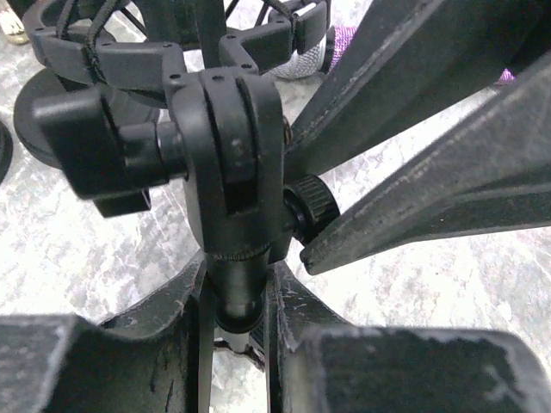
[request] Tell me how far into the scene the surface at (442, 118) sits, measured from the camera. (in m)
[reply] 0.322 m.
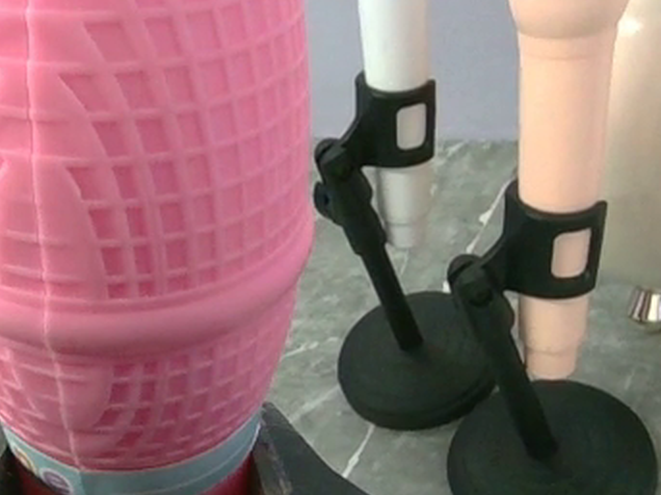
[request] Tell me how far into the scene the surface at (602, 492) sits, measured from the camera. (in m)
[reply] 0.470 m.
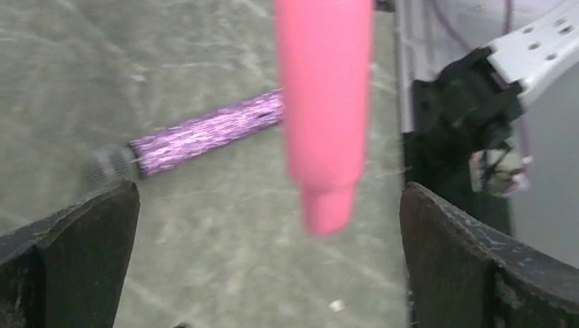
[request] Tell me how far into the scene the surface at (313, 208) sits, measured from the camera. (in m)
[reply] 0.212 m.
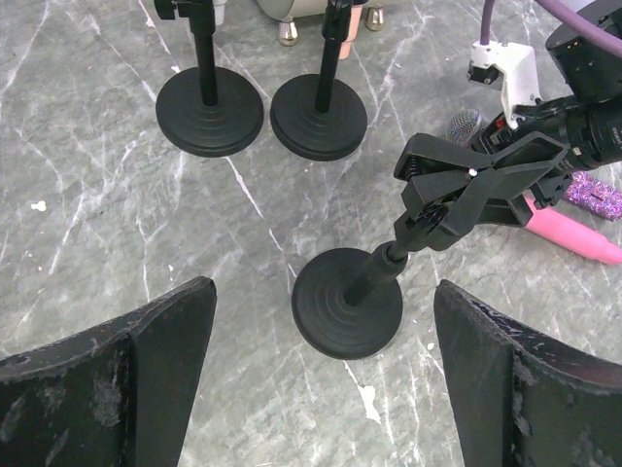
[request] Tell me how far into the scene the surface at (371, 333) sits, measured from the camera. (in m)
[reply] 0.394 m.
